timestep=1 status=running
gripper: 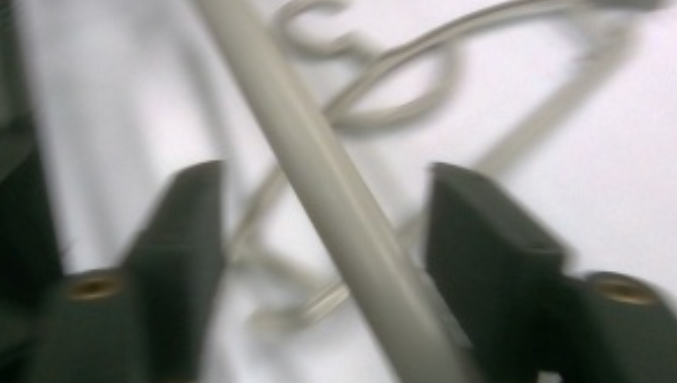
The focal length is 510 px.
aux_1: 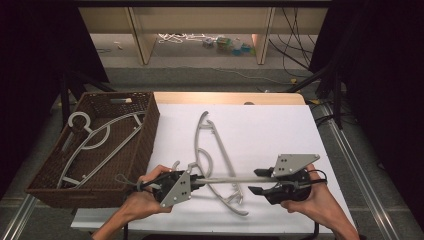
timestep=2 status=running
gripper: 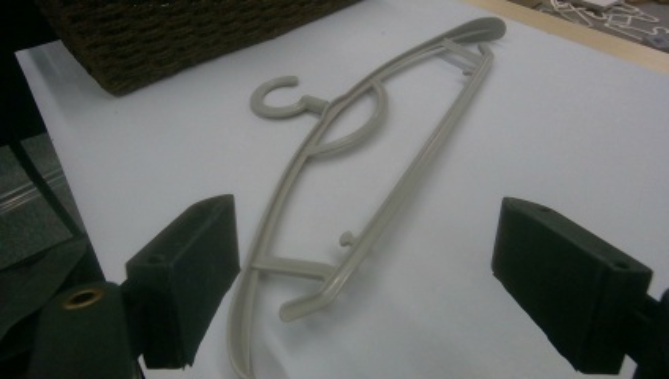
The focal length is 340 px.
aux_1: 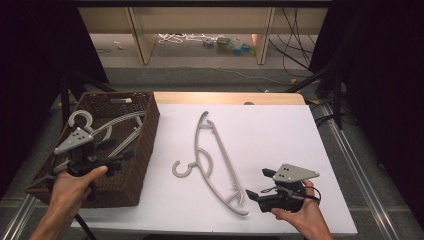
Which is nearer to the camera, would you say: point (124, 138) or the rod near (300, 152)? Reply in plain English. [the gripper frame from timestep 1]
The rod near (300, 152) is closest.
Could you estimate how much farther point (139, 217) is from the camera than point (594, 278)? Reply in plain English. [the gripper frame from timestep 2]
That's about 18.5 centimeters.
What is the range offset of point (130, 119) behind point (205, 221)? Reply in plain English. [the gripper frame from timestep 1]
Roughly 21.1 centimeters.
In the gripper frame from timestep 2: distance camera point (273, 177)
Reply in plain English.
27.3 centimeters, roughly.
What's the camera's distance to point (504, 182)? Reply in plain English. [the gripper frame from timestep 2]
Estimated at 26.0 centimeters.
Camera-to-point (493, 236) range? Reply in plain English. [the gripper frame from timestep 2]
The camera is 23.2 centimeters from point (493, 236).
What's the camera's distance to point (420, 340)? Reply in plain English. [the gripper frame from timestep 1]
9.1 centimeters, roughly.
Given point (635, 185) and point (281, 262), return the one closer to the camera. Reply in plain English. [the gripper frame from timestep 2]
Point (281, 262) is nearer the lens.
